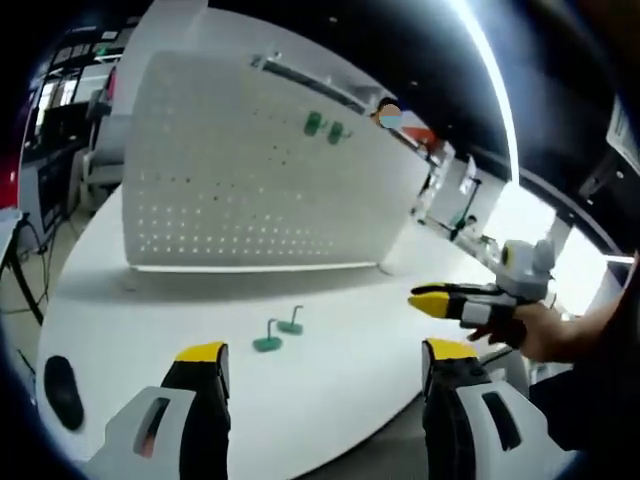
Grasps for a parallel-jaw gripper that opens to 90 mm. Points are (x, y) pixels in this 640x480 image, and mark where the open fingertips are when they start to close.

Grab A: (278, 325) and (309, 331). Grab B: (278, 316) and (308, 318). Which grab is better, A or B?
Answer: B

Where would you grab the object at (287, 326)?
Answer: [[278, 318], [309, 324]]

